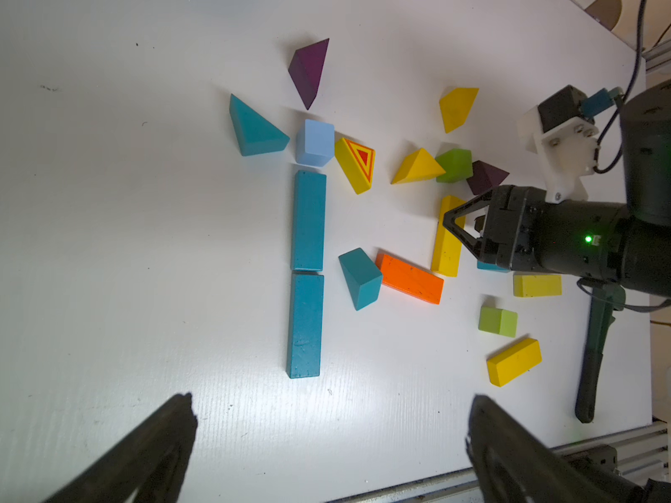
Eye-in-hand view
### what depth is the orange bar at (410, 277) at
31.5 cm

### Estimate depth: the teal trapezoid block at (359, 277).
28.0 cm

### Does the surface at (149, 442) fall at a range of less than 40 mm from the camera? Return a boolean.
false

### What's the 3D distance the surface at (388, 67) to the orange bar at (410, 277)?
23.2 cm

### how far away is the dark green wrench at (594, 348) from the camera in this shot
45.9 cm

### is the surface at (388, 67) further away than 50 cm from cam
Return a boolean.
false

